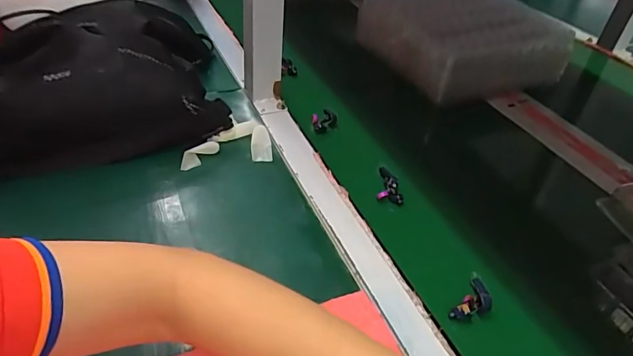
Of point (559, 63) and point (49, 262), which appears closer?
point (49, 262)

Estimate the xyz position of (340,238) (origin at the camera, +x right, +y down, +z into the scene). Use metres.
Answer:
(0.023, 0.059, 0.437)

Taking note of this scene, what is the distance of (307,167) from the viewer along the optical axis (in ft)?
1.706

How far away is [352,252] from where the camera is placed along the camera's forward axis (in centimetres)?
42.6

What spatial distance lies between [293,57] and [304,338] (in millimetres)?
545

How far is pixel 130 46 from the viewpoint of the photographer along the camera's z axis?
53.4 cm

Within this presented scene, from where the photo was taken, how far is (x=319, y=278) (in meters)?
0.397

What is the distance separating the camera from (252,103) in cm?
61.5

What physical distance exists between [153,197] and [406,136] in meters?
0.407

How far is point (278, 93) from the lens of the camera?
621 millimetres

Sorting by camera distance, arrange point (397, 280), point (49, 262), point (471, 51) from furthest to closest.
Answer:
1. point (471, 51)
2. point (397, 280)
3. point (49, 262)

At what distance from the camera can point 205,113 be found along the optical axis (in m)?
0.537

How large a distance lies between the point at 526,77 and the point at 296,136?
14.67 inches

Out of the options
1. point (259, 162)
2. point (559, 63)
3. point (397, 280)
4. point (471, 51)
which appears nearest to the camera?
point (397, 280)

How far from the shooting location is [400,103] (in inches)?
27.31

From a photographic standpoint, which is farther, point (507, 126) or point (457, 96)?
point (507, 126)

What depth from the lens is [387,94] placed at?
2.280 ft

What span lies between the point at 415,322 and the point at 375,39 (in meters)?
0.564

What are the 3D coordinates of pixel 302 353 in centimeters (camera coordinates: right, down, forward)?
(-0.8, 10.2, 26.0)

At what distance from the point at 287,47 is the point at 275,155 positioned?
0.248 metres

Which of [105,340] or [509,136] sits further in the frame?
[509,136]

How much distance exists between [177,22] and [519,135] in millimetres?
578

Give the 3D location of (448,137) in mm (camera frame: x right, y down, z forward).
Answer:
(213, -65, 721)
